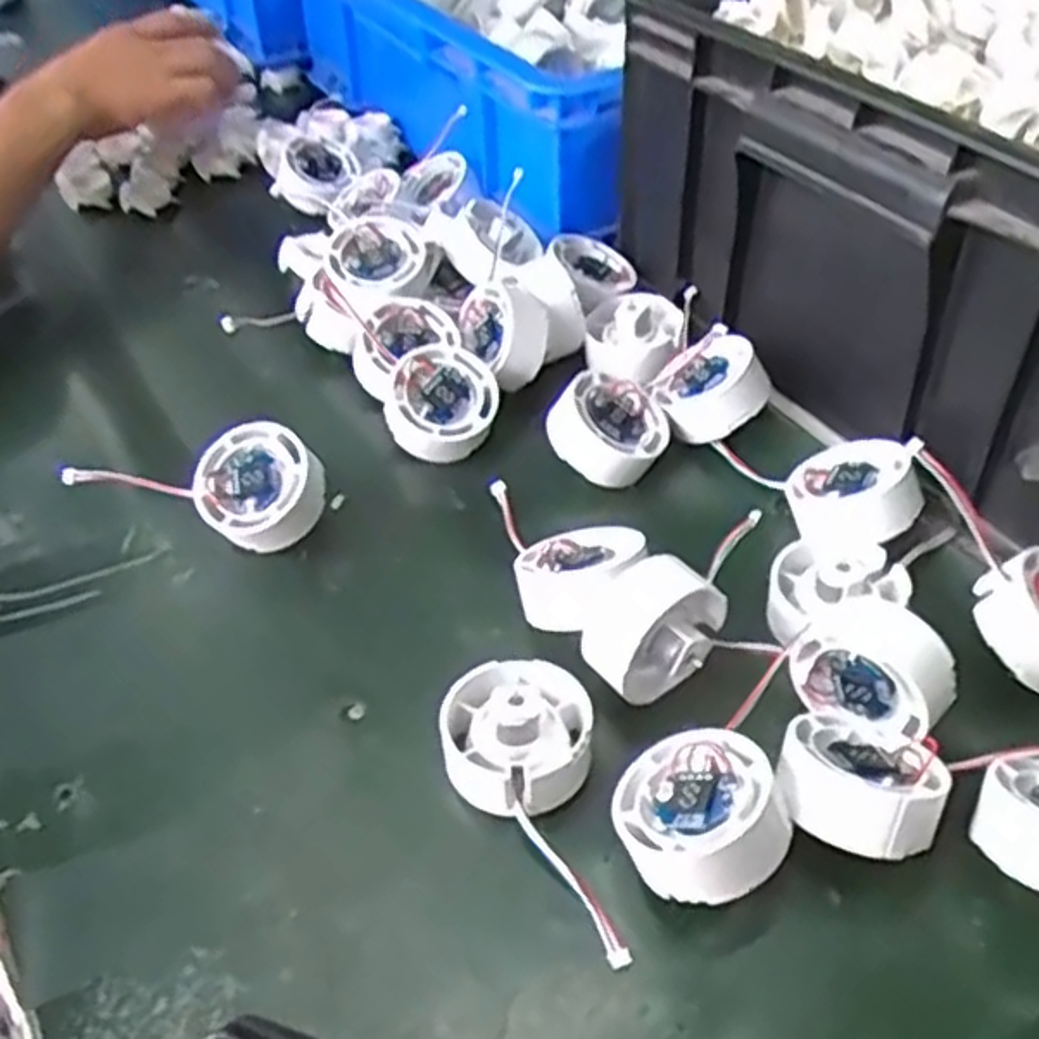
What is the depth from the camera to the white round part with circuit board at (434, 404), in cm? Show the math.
Edge pixels: (441, 344), (441, 464)
True span across the view: about 6.1 cm
Span in the image = 464 - 344 = 120 px
Focal length: about 1030 px
Depth = focal length * true span / span in the image = 1030 * 6.1 / 120 = 52.4 cm
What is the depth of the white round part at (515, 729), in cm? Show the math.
Edge pixels: (509, 660), (509, 817)
True span across the view: about 5.8 cm
Span in the image = 817 - 660 = 157 px
Depth = focal length * true span / span in the image = 1030 * 5.8 / 157 = 38.1 cm
